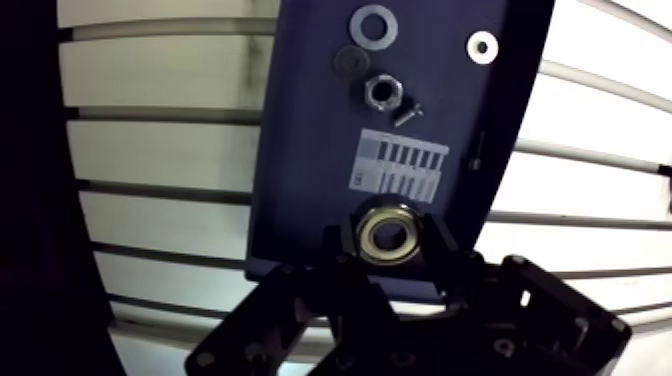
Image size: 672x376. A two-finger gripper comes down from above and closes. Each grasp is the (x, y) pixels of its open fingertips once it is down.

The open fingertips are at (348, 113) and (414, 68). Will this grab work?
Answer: Yes

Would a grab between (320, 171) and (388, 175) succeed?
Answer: No

